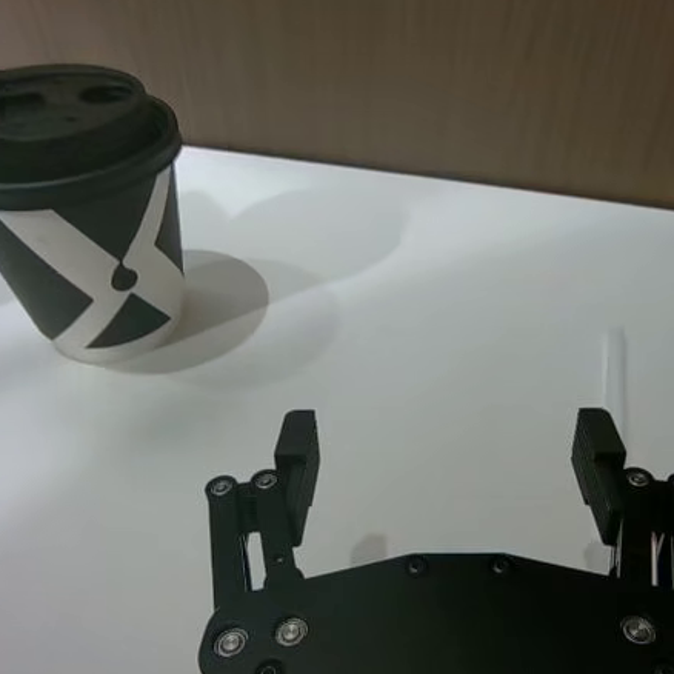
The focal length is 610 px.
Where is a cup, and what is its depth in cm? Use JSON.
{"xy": [51, 154], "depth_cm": 20.4}
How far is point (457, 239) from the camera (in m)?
0.358
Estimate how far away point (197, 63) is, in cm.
38.4
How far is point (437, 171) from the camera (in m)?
0.405
